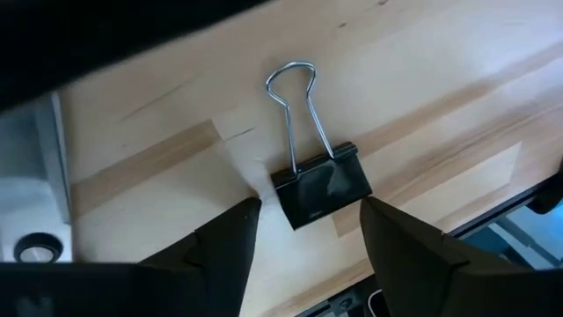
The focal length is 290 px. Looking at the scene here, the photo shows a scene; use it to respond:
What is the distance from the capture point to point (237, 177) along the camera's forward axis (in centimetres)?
8.0

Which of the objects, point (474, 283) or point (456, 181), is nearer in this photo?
point (474, 283)

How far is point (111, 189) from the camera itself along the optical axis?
0.233ft

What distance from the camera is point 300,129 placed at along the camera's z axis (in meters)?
0.077

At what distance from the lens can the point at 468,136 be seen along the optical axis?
0.311 ft

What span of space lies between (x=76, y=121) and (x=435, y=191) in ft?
0.373

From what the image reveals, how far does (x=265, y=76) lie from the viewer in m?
0.066

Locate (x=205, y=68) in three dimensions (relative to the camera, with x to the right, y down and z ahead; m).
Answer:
(-0.017, -0.020, 0.061)

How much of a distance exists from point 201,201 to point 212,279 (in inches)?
1.03

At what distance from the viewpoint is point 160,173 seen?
0.073 m

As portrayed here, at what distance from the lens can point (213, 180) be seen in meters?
0.079

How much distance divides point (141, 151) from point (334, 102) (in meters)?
0.050

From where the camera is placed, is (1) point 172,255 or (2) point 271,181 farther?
(2) point 271,181

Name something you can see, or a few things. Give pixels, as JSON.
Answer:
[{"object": "black binder clip", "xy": [321, 186]}]

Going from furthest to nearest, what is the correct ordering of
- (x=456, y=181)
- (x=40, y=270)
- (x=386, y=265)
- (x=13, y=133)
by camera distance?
(x=456, y=181) > (x=386, y=265) > (x=13, y=133) > (x=40, y=270)

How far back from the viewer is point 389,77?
76 mm

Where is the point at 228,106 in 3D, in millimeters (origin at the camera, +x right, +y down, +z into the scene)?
(-13, -13, 68)

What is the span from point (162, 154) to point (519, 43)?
4.05 inches
